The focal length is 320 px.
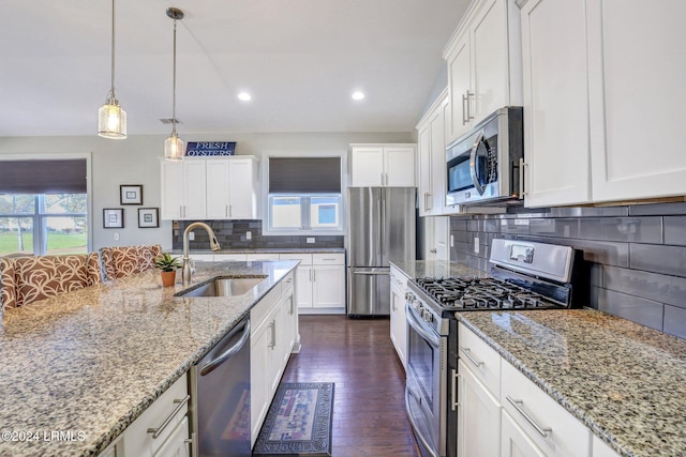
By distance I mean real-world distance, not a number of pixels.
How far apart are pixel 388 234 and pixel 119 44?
3.33m

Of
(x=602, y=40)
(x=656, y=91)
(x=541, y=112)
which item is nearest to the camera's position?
(x=656, y=91)

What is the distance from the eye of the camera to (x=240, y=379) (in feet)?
4.52

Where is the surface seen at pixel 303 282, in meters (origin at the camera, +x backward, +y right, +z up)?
(-4.29, -0.53, -0.72)

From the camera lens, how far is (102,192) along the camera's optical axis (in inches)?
189

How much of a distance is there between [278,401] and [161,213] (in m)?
3.51

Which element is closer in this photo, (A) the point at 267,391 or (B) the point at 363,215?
(A) the point at 267,391

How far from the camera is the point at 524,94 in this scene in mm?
1361

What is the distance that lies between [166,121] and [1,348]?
4.12 meters

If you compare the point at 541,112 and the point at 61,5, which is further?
the point at 61,5

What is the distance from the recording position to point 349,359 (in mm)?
2900

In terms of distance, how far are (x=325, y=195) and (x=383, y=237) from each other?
3.96 feet

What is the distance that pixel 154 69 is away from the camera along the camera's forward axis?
128 inches

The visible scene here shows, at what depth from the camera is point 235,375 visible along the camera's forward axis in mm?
1310

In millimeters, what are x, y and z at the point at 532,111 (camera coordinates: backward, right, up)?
(-1316, 781, 482)

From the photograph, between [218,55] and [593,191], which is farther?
[218,55]

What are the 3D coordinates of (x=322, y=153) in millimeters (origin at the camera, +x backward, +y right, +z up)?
(-4695, -308, 1105)

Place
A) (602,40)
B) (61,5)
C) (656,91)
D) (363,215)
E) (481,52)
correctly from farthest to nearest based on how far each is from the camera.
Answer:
1. (363,215)
2. (61,5)
3. (481,52)
4. (602,40)
5. (656,91)

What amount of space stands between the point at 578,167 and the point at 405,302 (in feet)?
4.92

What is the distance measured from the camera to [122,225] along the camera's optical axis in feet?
15.8

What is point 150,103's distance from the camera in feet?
12.9

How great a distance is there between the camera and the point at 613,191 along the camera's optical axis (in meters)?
0.93

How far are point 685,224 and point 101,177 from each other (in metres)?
6.07
